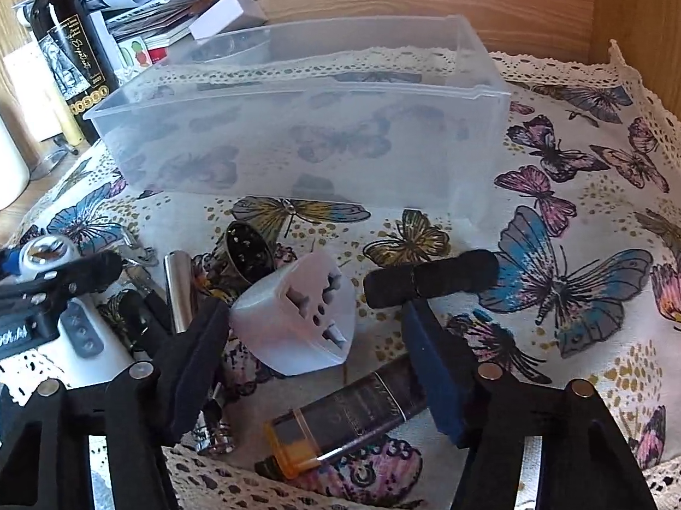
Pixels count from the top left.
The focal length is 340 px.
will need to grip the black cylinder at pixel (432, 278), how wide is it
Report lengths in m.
I'd say 0.015 m.
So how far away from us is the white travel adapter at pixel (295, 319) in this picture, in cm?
Depth: 10.1 cm.
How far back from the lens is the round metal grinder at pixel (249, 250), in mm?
It's about 160 mm away.
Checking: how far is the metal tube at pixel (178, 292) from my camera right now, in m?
It's 0.146 m away.
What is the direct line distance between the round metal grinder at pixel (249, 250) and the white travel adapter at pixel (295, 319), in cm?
Just about 6.7 cm.
